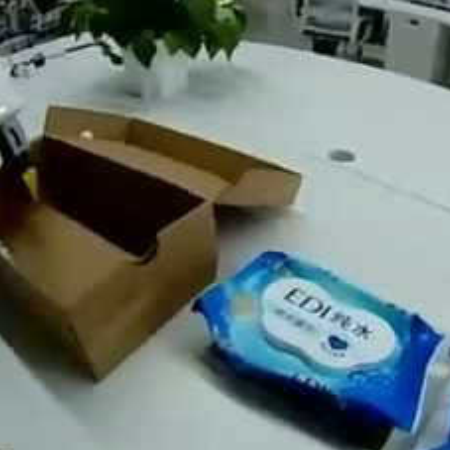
Q: If a scanner swept across the photo starting from its left edge, which would it reach first, the blue wipes pack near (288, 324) or the potted plant?
A: The potted plant.
Q: Turn the picture a quarter turn clockwise: would the blue wipes pack be above or below the potted plant?
A: Below.
Q: Which is nearer to bumping into the top border of the picture: the potted plant or the blue wipes pack?
A: The potted plant.
Q: Dragging both straight at the camera, does the blue wipes pack reach it after the potted plant?
A: No.
Q: If you index the photo as a matrix with rows counted from the top, does the potted plant sit in a later row than the blue wipes pack?
A: No.
